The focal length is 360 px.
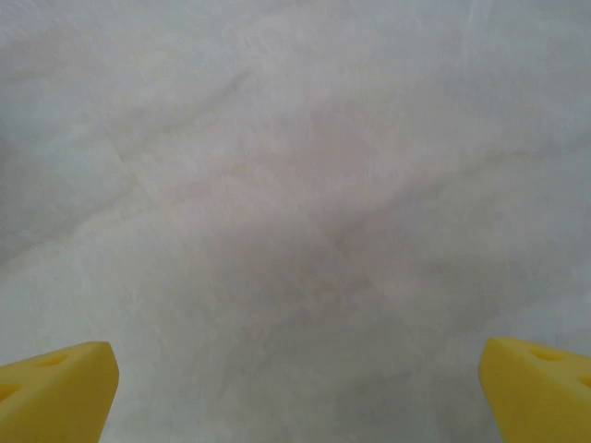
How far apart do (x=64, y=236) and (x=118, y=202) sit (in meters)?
0.03

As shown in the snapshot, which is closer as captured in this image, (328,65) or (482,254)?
(482,254)

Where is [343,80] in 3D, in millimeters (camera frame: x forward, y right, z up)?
(206, 30, 81)

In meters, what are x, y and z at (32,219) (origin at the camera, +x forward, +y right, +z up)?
(0.205, -0.147, 0.002)

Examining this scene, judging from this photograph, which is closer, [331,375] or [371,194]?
[331,375]

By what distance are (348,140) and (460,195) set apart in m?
0.06

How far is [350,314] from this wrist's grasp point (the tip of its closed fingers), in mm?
60

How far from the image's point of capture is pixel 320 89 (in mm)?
206

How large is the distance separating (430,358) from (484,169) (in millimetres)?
89

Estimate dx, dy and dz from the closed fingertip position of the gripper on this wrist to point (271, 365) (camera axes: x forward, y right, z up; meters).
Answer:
(0.053, -0.010, -0.022)

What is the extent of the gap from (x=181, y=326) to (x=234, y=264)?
0.04 metres

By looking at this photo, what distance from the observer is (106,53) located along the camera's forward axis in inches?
10.29

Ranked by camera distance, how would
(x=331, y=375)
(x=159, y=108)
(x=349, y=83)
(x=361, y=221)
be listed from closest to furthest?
(x=331, y=375) → (x=361, y=221) → (x=349, y=83) → (x=159, y=108)

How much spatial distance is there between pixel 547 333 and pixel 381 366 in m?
0.06

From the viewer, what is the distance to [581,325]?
13.1cm

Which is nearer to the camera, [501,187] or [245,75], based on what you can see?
[501,187]

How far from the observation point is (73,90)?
0.820ft

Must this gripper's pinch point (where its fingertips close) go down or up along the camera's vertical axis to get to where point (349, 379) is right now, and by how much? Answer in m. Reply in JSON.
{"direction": "down", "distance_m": 0.025}

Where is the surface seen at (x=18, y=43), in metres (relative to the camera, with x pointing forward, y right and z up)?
(0.291, -0.221, 0.145)

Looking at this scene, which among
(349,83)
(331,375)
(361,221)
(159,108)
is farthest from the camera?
(159,108)

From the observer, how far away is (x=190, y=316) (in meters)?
0.16

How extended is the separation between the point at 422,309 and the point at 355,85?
12.7cm

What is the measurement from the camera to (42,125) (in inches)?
9.43

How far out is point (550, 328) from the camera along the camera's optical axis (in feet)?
0.43

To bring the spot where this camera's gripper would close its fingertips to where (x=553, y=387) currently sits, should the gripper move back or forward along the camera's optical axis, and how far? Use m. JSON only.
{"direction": "back", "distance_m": 0.025}

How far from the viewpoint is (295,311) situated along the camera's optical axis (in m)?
0.15

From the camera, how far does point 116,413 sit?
14.9 centimetres
